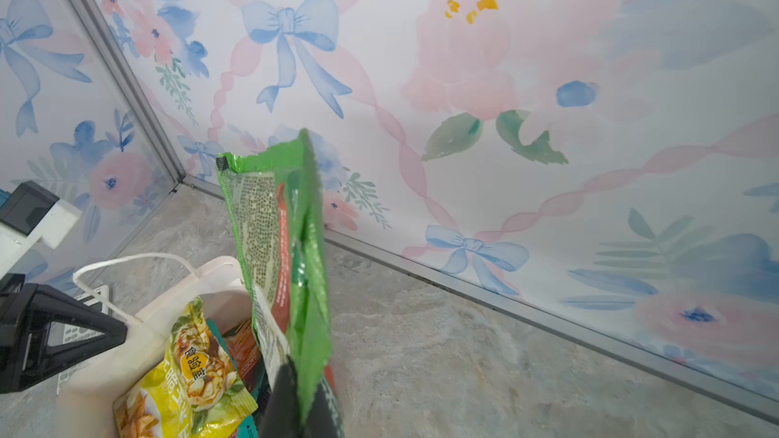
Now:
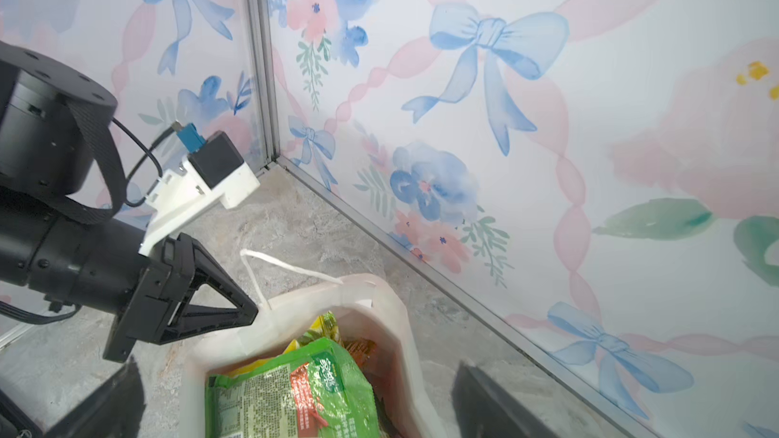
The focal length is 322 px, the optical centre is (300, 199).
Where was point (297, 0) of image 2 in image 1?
[138, 29]
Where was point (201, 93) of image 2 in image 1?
[77, 141]
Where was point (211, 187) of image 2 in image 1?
[27, 235]
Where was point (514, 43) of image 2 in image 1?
[306, 25]
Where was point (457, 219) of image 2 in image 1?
[336, 184]
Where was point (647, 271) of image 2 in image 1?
[465, 178]
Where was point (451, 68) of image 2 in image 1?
[275, 57]
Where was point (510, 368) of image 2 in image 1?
[410, 295]
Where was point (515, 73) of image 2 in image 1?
[318, 49]
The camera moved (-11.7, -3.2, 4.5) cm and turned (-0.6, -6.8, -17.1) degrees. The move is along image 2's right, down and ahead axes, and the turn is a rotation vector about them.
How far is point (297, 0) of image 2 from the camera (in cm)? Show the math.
Same point in image 1: (138, 29)
Lens distortion: small, but non-square pixels can throw off triangulation
Depth ≈ 54.0 cm
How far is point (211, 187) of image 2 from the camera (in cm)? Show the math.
Same point in image 1: (27, 235)
Lens distortion: small
With the camera's turn undone = (27, 235) rotated by (0.6, 6.8, 17.1) degrees = (88, 159)
Disparity in x = 88 − 211 = -123 px
Pixels from centre = 88 − 300 = -212 px
Depth = (focal length × move right − pixels from centre × move ahead) / disparity = (322 × (-11.7) − (-212) × 4.5) / (-123) = (-3767.4 − (-954)) / (-123) = -2813.4 / (-123) = 22.9 cm
